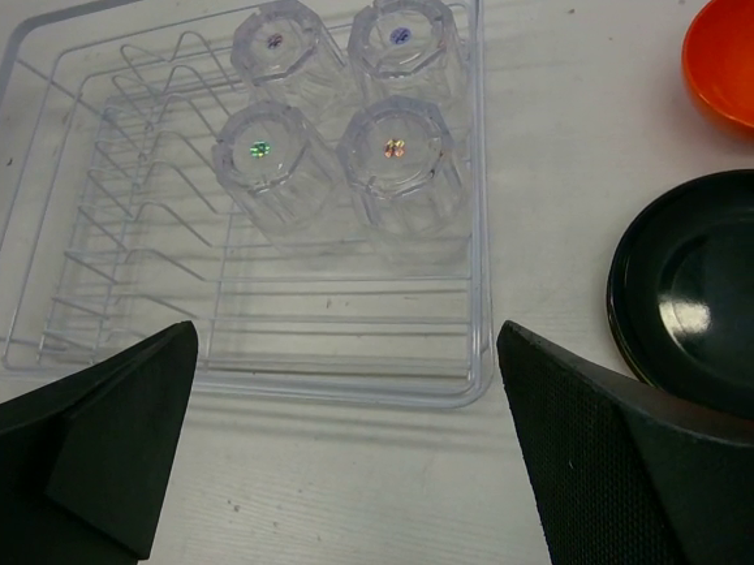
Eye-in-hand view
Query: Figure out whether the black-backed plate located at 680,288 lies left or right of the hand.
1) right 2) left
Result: 1)
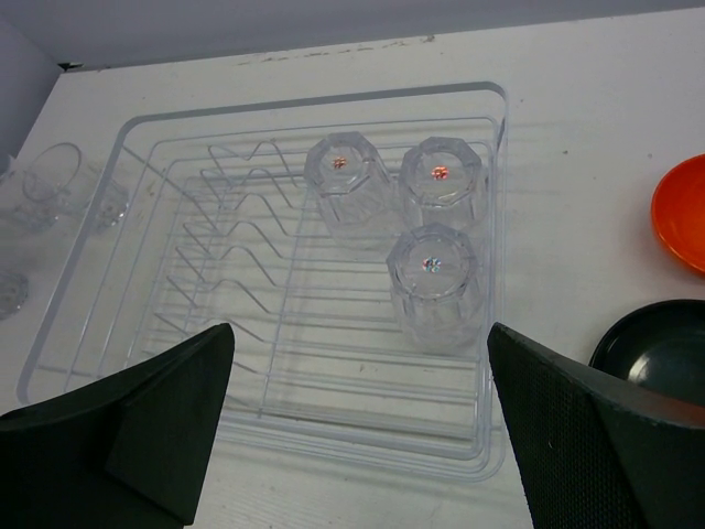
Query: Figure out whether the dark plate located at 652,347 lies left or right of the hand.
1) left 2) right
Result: 2)
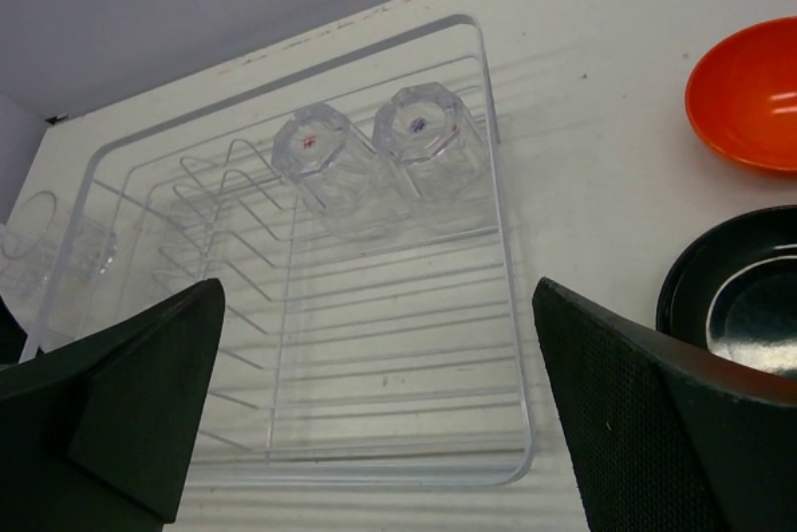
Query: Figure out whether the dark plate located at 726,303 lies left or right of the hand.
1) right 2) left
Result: 1)
